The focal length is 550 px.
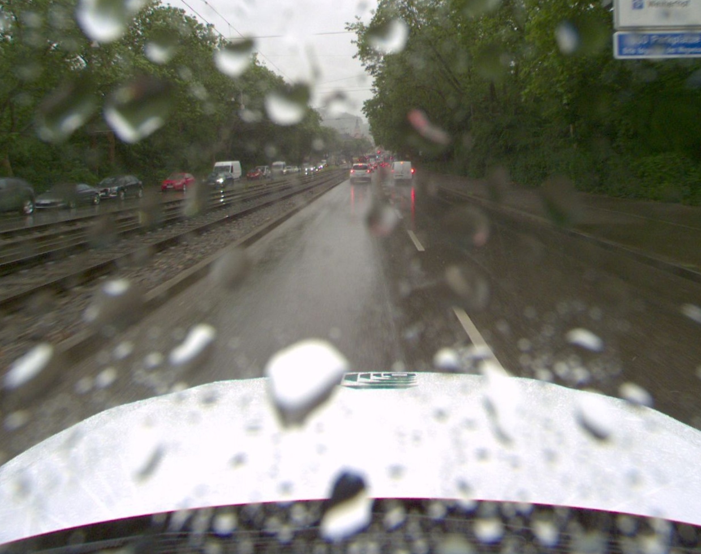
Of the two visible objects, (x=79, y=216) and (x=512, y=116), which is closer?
(x=79, y=216)

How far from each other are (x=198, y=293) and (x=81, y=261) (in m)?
3.26

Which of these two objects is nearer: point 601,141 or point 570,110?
point 601,141

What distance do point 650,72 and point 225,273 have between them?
1342 cm

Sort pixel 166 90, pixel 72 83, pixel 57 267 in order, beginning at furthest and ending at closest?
1. pixel 166 90
2. pixel 72 83
3. pixel 57 267

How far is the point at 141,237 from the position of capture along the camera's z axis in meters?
12.0

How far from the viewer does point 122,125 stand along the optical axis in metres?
45.9

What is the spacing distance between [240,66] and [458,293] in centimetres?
6995

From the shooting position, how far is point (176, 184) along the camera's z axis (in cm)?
4227

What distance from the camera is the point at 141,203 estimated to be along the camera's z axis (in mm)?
22967

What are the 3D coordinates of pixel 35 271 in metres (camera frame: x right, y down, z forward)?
(-4.59, -0.12, 8.25)

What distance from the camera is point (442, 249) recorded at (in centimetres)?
951

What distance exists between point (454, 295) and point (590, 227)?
236 inches

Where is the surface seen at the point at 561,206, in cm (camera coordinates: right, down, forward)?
(599, -197, 1538)

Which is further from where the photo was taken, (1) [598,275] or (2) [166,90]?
(2) [166,90]

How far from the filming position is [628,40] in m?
9.75

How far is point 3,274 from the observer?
8.15 meters

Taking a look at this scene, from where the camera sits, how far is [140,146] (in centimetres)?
4742

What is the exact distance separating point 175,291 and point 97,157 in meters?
43.6

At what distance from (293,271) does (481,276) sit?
2.61m

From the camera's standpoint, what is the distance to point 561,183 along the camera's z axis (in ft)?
78.9

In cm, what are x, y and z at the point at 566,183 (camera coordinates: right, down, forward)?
(942, -403, 2350)

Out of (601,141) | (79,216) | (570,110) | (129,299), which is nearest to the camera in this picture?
(129,299)
